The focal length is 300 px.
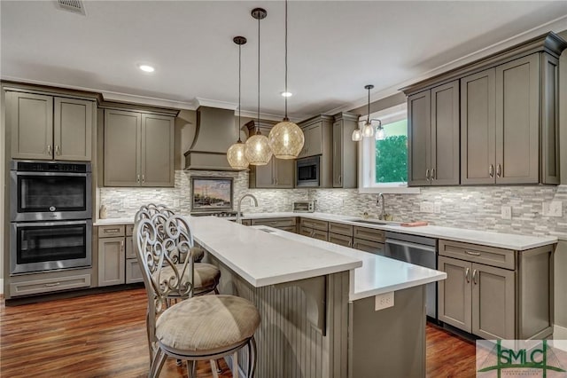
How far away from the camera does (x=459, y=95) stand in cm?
296

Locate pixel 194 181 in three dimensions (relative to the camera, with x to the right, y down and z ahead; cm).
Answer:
(-144, -12, 485)

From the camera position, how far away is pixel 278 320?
65.2 inches

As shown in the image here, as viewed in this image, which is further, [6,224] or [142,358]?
[6,224]

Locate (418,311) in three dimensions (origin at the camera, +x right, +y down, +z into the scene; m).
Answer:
(0.69, 0.62, 1.53)

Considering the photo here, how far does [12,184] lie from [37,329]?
1.67 meters

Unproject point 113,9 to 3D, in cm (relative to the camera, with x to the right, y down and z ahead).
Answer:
(-130, -137, 229)

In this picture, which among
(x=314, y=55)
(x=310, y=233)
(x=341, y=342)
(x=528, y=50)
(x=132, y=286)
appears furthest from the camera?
(x=310, y=233)

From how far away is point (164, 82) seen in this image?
3830mm

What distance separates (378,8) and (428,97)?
137 centimetres

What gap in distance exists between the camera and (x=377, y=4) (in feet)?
7.32

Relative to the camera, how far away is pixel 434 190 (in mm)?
3564

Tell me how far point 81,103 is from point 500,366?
504cm

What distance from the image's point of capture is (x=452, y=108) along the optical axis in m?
3.03

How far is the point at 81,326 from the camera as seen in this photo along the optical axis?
290 centimetres

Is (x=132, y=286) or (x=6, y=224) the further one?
(x=132, y=286)

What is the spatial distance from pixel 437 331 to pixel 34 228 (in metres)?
4.47

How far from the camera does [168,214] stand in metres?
2.43

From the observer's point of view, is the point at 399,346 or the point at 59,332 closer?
the point at 399,346

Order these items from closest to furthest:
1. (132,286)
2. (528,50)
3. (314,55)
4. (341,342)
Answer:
(341,342), (528,50), (314,55), (132,286)

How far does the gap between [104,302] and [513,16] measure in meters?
4.95

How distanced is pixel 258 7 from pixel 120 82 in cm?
245

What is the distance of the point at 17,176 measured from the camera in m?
3.42
